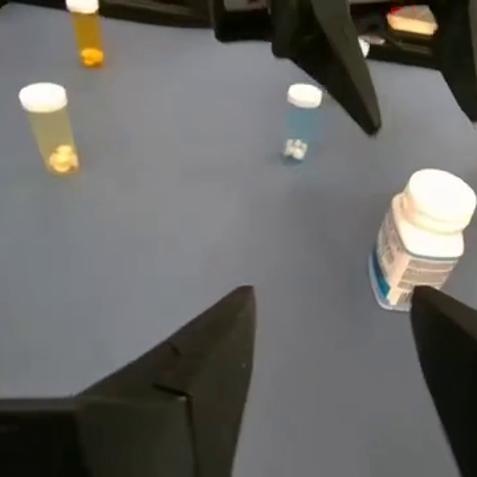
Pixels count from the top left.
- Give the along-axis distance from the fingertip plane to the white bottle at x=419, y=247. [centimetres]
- About 12.5 centimetres, forward only.
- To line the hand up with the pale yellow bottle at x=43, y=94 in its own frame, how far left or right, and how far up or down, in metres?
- Go 0.183 metres left and 0.044 metres up.
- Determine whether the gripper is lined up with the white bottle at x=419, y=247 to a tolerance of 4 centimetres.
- no
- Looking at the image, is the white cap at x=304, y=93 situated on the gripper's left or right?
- Left for the white cap at x=304, y=93.
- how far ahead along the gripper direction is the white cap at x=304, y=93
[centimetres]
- I'd say 26.0 centimetres.
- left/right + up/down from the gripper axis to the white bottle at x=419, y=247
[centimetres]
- Go 5.3 centimetres right and 3.4 centimetres down.
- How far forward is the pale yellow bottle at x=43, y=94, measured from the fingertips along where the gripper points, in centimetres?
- About 20.0 centimetres, forward only.
